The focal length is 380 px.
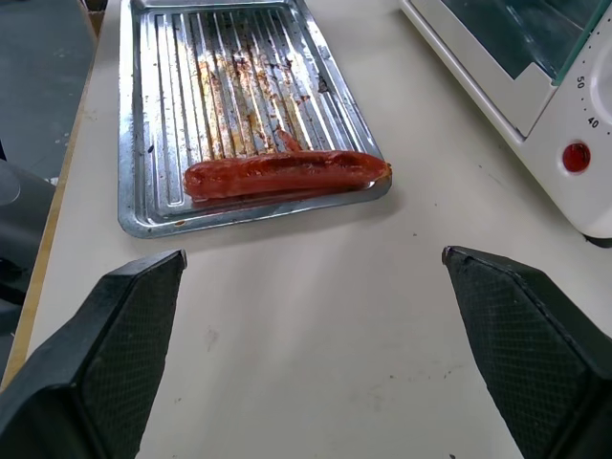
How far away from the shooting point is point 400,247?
19.4cm

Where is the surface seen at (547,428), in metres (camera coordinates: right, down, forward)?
(0.042, 0.034, 0.063)

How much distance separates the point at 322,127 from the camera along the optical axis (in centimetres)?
24.5

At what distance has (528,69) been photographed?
192mm

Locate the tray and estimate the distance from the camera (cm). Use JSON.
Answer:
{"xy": [162, 124], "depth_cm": 23.6}

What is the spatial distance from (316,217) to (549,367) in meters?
0.151

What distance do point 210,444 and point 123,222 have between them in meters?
0.108

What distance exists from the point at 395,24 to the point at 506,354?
0.357 metres

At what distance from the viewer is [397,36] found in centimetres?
33.8

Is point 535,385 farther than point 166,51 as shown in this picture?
No

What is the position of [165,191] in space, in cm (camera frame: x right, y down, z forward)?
(-7.3, -2.0, 20.2)

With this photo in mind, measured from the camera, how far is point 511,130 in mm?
209

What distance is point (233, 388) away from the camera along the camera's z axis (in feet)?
0.486

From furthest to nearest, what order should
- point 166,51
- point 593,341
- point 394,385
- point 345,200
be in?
point 166,51, point 345,200, point 394,385, point 593,341

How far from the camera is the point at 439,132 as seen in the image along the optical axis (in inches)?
10.12

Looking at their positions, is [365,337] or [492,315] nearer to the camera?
[492,315]

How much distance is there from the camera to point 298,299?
0.174m

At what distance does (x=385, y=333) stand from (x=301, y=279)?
0.046 meters
